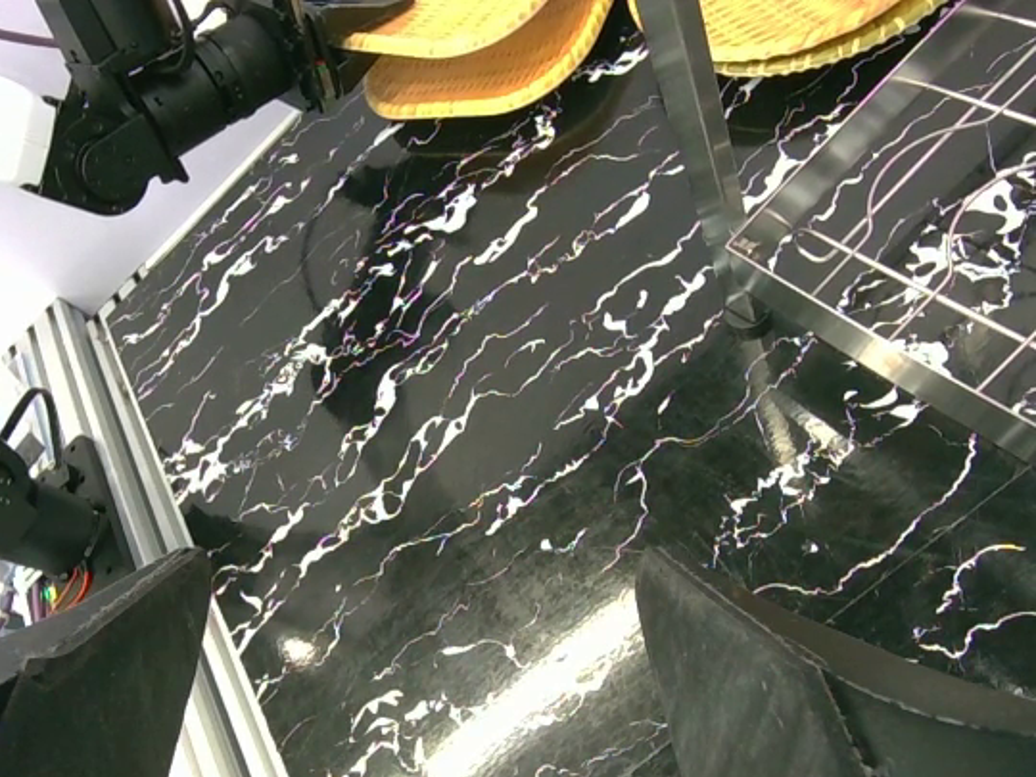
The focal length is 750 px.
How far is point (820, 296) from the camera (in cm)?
37.1
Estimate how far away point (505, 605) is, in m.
0.395
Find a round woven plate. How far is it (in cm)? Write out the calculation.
Position in the image: (509, 75)
Edge pixels: (375, 109), (600, 31)
Size in pixels = √((600 − 375)² + (109 − 31)²) = 238 px
True size ≈ 17.4 cm
Depth = focal length × true size / size in pixels = 750 × 17.4 / 238 = 54.8 cm
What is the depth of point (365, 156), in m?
0.597
